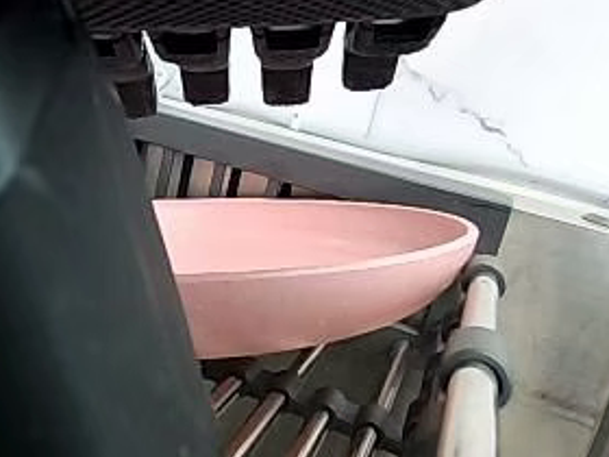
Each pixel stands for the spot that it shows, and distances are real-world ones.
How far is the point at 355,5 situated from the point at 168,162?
0.269 m

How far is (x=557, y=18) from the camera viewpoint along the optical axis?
0.424 meters

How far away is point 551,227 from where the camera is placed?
289 mm

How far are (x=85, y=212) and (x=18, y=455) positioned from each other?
0.062 feet

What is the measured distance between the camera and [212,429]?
0.071 metres

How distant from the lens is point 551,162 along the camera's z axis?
435mm

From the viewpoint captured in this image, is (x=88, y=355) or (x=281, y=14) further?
(x=281, y=14)

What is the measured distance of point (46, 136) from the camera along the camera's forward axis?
0.048m

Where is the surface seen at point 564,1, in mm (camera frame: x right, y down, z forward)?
(162, -143, 422)

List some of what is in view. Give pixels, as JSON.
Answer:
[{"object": "rack bars", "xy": [468, 394]}, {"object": "pink dish", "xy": [316, 268]}]

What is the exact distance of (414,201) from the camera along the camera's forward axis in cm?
28.6

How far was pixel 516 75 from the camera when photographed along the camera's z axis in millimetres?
434

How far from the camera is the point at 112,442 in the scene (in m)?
0.052

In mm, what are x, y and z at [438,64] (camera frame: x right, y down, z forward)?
(89, -110, 445)

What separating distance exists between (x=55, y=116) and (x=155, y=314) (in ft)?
0.067
